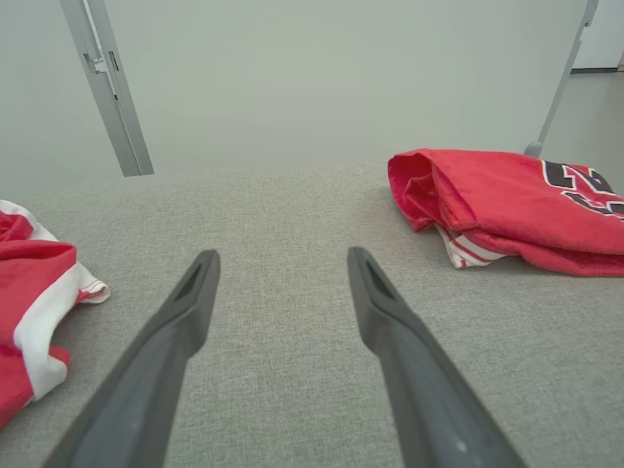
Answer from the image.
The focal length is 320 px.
> the depth at pixel (x=133, y=420) (cm)? A rough figure will do. Digits only.
5
> the depth at pixel (x=517, y=75) (cm)? A rough figure will do. Digits only.
75
> the depth at pixel (x=138, y=263) (cm)? A rough figure will do. Digits only.
26
